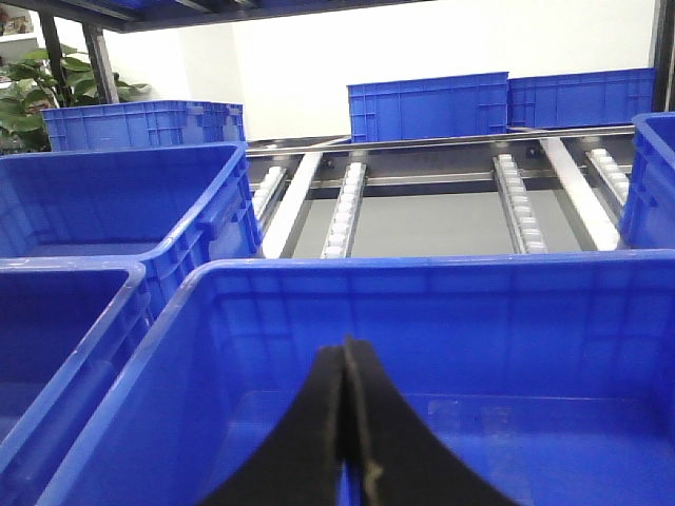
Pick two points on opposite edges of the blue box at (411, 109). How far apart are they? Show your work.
Physical size ≈ 40.4 cm
Endpoints: (350, 115), (507, 102)
Size in pixels = √((507 - 350)² + (115 - 102)²) = 158 px
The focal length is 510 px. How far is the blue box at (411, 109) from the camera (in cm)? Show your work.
Depth = focal length · physical size / size in pixels = 510 · 40.4 / 158 = 130.4 cm
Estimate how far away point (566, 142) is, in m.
1.010
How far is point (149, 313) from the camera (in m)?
0.482
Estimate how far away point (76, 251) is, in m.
0.847
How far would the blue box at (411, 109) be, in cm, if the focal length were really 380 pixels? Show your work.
Depth = focal length · physical size / size in pixels = 380 · 40.4 / 158 = 97.2 cm
